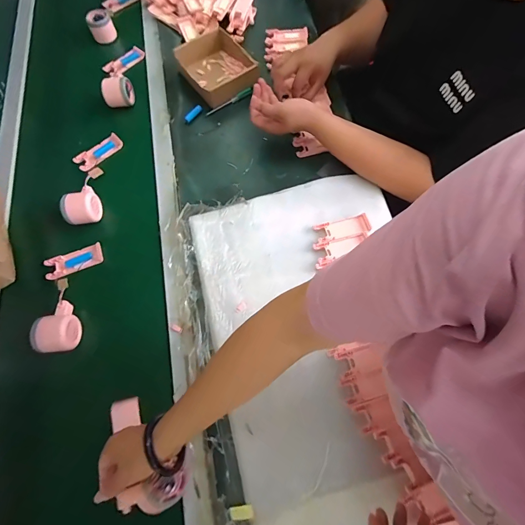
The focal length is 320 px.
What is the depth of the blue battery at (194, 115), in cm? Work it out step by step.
Edges: (185, 122), (201, 106)
Actual span ≈ 5.3 cm
Span in pixels = √((201 - 185)² + (122 - 106)²) = 23 px
Depth = focal length × actual span / span in pixels = 320 × 5.3 / 23 = 73.7 cm
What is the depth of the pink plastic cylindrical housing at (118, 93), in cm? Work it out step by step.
Edges: (101, 91), (134, 91)
Actual span ≈ 7.7 cm
Span in pixels = 134 - 101 = 33 px
Depth = focal length × actual span / span in pixels = 320 × 7.7 / 33 = 74.7 cm
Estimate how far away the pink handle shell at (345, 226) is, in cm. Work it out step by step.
Edges: (314, 230), (367, 217)
Actual span ≈ 10.4 cm
Span in pixels = √((367 - 314)² + (230 - 217)²) = 55 px
Depth = focal length × actual span / span in pixels = 320 × 10.4 / 55 = 60.5 cm
